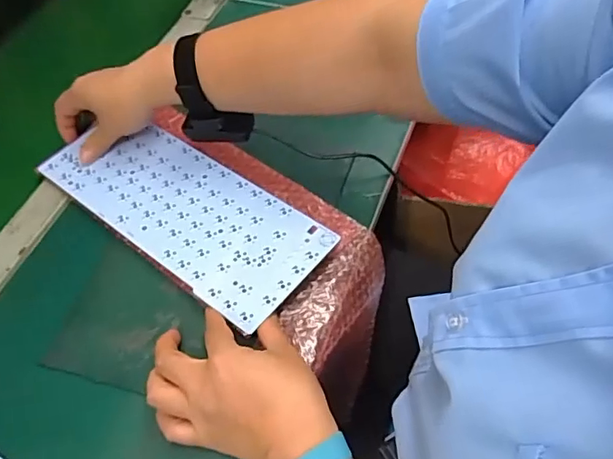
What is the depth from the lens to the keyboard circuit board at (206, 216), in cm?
50.5
